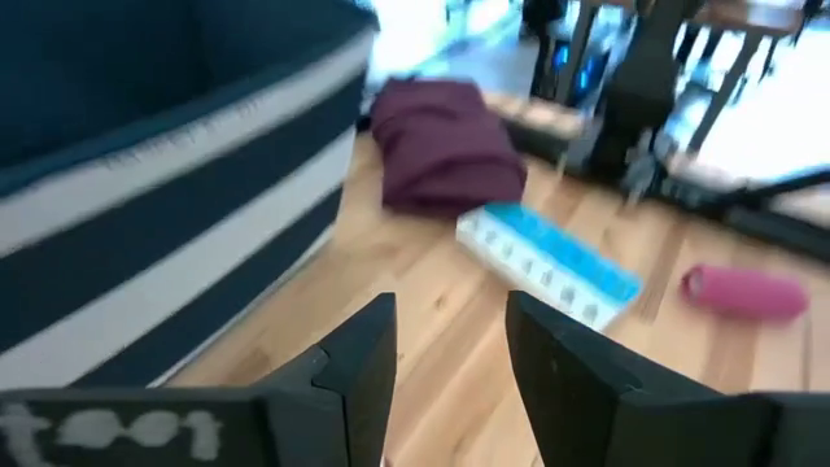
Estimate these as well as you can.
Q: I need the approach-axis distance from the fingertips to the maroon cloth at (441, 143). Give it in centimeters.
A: approx. 43.4 centimeters
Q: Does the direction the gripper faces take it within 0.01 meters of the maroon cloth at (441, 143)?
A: no
